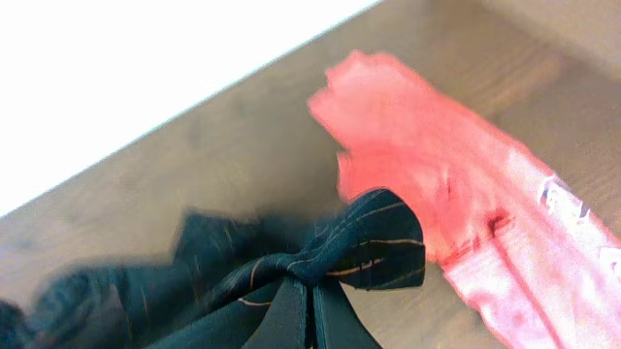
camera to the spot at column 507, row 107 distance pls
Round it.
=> 17 inches, roughly.
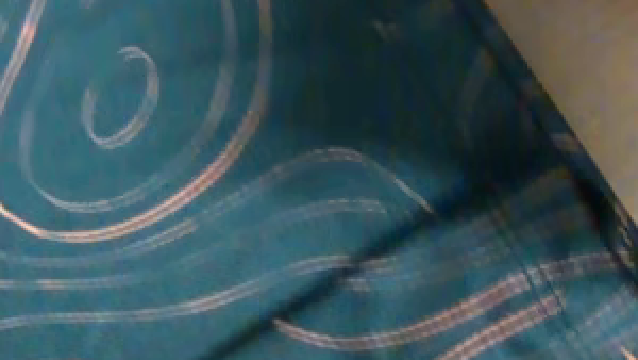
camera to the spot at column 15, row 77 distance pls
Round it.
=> 7 inches, roughly.
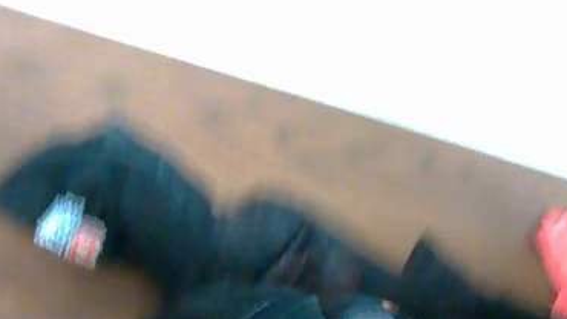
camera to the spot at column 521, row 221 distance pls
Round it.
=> 30 inches, roughly.
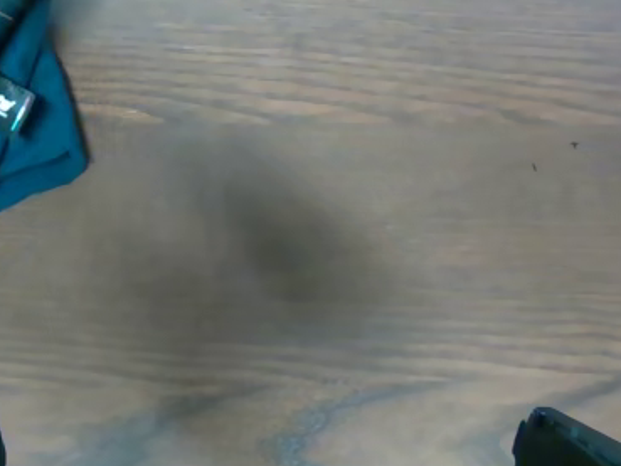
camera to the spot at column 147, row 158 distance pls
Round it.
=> 14 inches, roughly.
